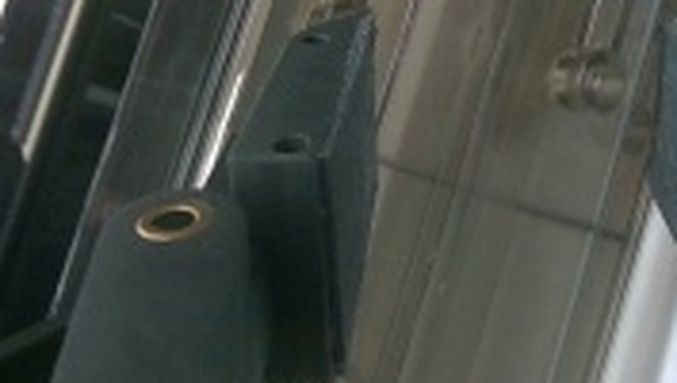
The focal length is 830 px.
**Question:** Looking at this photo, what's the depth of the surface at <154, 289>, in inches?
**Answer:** It's 2.7 in away.

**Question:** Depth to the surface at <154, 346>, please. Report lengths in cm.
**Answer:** Close to 6.1 cm.

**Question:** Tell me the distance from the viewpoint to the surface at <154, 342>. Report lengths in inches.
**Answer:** 2.4 in, roughly.

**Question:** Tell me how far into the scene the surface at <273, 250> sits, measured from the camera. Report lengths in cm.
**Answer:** About 8.0 cm.

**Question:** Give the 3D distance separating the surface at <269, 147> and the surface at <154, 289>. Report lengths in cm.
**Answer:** 1.8 cm or so.

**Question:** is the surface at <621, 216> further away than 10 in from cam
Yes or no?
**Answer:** no

